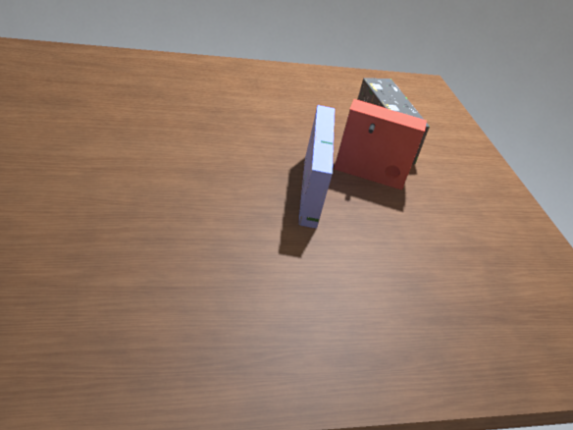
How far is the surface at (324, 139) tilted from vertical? 90°
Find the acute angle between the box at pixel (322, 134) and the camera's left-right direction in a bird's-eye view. 85°
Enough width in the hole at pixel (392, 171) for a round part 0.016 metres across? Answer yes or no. yes
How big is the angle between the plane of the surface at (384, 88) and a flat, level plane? 0°
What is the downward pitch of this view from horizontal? 38°
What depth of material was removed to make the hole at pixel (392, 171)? 0.008 metres
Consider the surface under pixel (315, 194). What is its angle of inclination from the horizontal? 90°
